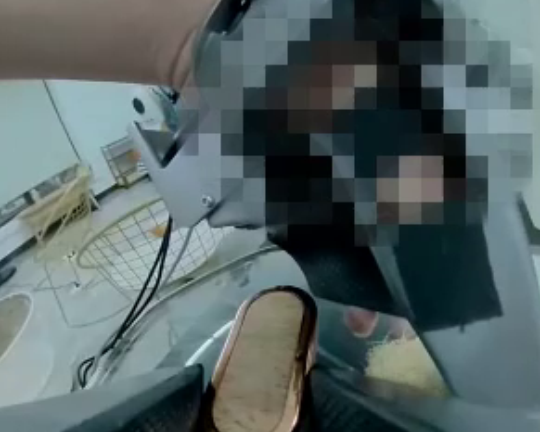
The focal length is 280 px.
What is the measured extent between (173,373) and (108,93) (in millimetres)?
4809

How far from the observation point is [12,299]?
1011 millimetres

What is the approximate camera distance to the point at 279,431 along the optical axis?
0.07 m

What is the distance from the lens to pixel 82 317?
143.8 cm

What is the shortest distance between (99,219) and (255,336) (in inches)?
131.60

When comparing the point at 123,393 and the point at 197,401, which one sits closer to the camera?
the point at 123,393

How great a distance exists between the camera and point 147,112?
2.68m

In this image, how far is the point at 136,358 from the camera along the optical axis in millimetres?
189

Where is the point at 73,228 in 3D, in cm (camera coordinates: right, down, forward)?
(-228.3, 12.4, 283.5)

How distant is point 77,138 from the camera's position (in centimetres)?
353.7

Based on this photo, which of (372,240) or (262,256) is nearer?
(372,240)

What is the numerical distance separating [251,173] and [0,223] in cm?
428.5

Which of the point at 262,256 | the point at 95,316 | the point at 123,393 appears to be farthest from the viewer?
the point at 95,316

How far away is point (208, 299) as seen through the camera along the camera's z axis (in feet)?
0.76

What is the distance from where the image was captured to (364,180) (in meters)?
0.07

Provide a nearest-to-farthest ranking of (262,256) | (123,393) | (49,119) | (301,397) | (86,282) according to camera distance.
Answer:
(123,393)
(301,397)
(262,256)
(86,282)
(49,119)

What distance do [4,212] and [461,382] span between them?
4406mm

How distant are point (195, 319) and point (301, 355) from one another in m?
0.15

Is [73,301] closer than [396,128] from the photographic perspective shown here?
No

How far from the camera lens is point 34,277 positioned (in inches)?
81.65

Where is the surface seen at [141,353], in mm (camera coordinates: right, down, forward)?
(-101, 108, 193)

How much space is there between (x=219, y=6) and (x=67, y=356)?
1725 mm

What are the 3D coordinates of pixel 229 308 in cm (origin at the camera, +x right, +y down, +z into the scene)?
(-3.3, 7.6, 22.1)
